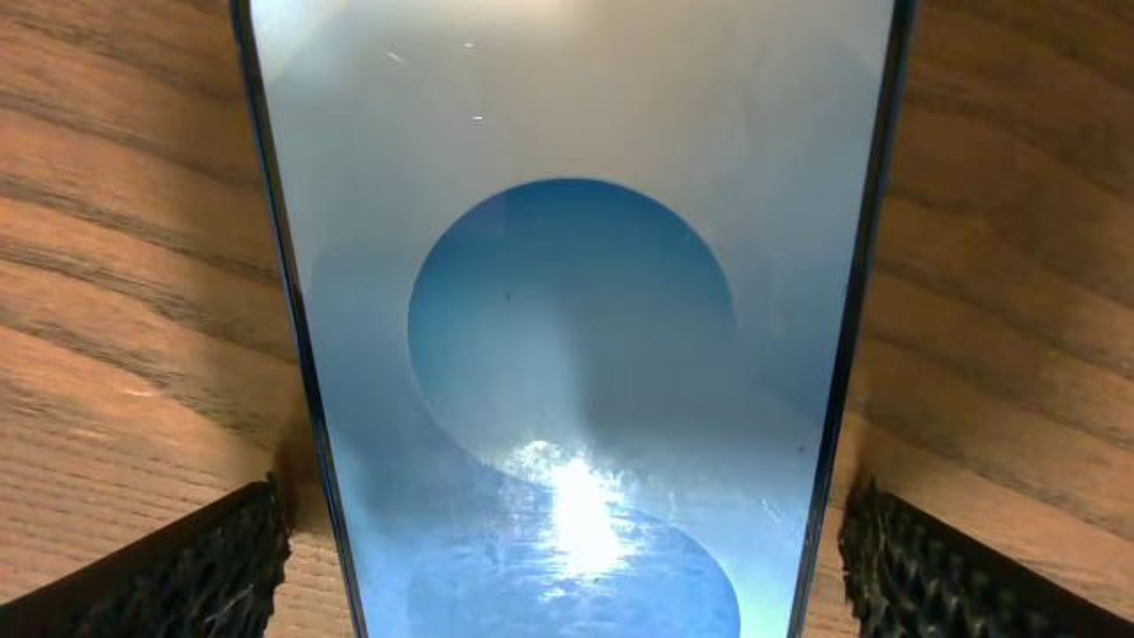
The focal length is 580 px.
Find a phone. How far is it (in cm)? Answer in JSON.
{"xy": [573, 174], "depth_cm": 7.1}
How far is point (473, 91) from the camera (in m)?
0.068
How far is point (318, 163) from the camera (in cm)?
7.1
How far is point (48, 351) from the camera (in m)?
0.086
